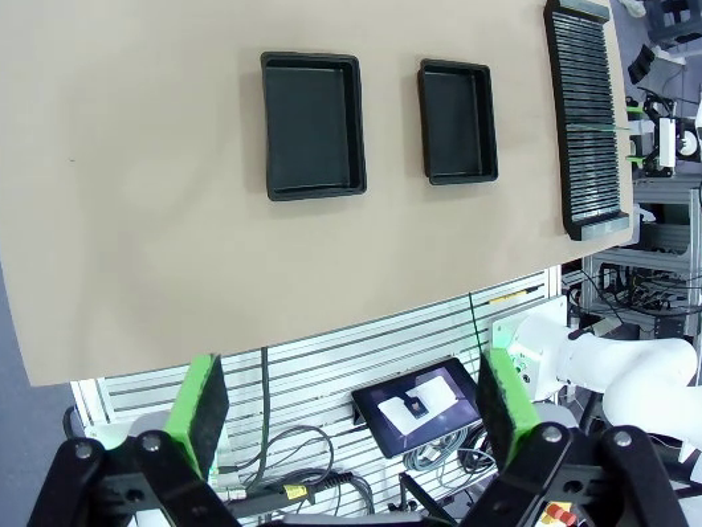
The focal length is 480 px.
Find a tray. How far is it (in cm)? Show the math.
Pixel: (311, 90)
Endpoints: (266, 126), (360, 122)
Size in the image = sqrt((360 - 266)^2 + (126 - 122)^2) = 94 px
True size: about 12.8 cm
Distance = focal length * true size / size in the image = 480 * 12.8 / 94 = 65.4 cm
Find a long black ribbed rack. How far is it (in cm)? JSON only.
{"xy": [594, 215], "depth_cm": 88.3}
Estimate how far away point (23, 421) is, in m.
1.167
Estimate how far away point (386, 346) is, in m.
0.868
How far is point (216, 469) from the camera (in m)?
0.696
